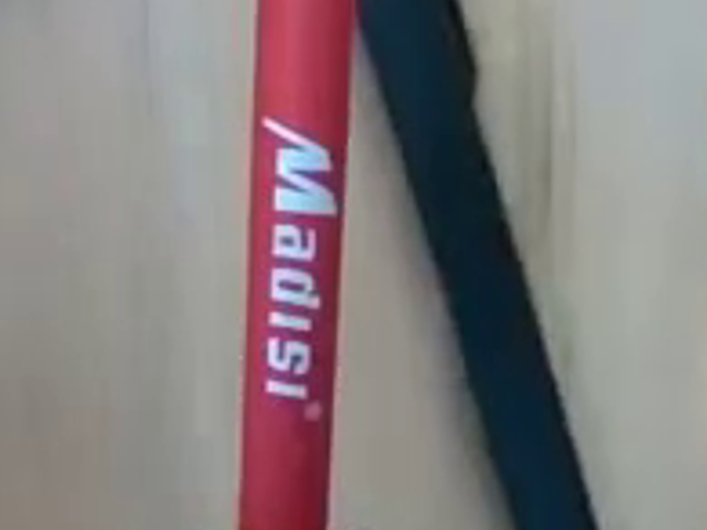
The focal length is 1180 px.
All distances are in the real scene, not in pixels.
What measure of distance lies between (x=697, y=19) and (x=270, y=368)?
0.352 feet

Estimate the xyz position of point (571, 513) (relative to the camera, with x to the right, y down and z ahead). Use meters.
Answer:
(0.028, 0.033, 0.156)

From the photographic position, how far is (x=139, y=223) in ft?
0.419

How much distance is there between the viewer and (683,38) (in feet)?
0.559

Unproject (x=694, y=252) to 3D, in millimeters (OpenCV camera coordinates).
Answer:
(46, -1, 172)

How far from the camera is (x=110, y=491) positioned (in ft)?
0.411

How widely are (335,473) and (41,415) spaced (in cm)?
3.8

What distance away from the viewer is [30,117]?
0.121 metres

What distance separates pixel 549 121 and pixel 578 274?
2.0cm

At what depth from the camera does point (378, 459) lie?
144 mm

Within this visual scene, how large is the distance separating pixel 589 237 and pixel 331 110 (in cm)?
8.2

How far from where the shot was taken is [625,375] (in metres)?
0.165

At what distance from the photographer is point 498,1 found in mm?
154

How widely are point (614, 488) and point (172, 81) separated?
0.269 feet

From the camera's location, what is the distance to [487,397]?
0.149 m

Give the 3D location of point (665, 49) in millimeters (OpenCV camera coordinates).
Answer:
(41, -28, 169)

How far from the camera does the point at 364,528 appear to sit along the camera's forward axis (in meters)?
0.143
